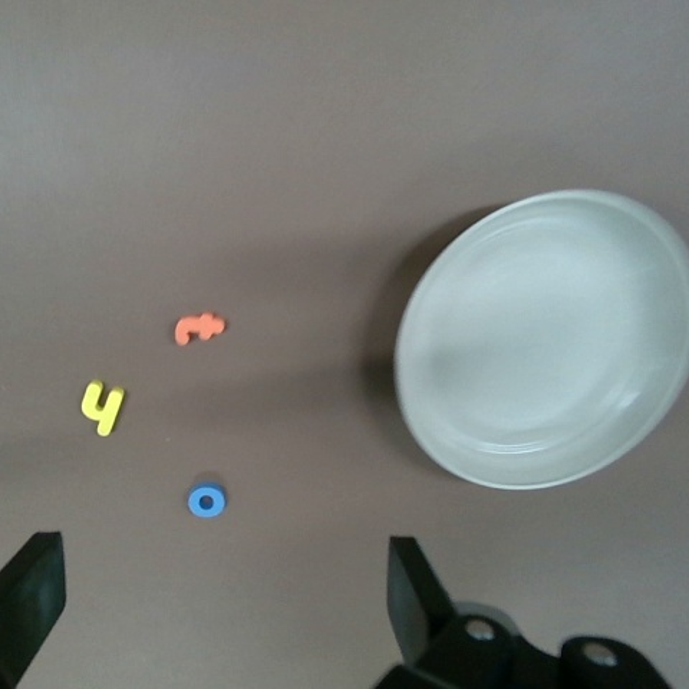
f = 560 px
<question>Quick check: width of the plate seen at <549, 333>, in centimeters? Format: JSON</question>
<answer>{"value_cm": 20.2}</answer>
